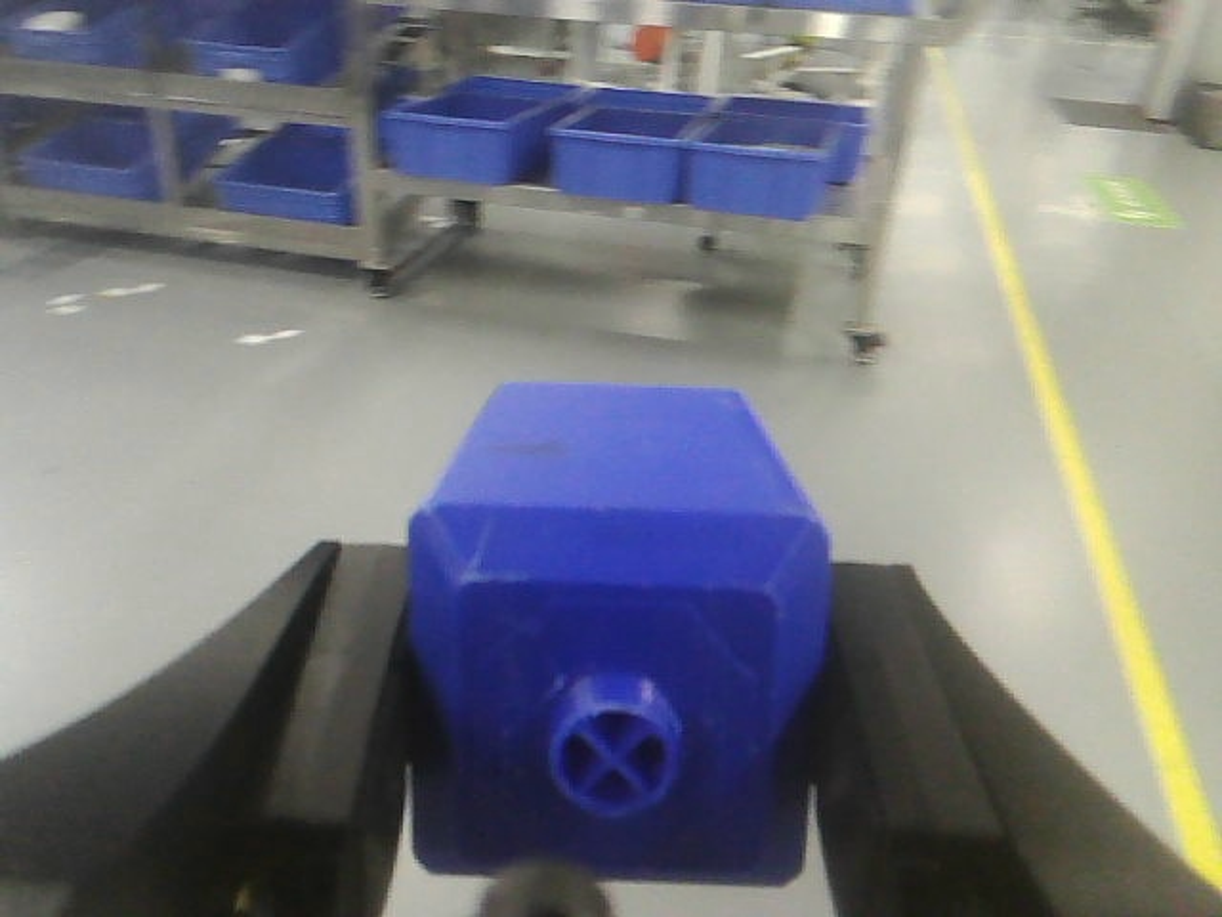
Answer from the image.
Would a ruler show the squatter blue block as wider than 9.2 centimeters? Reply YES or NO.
NO.
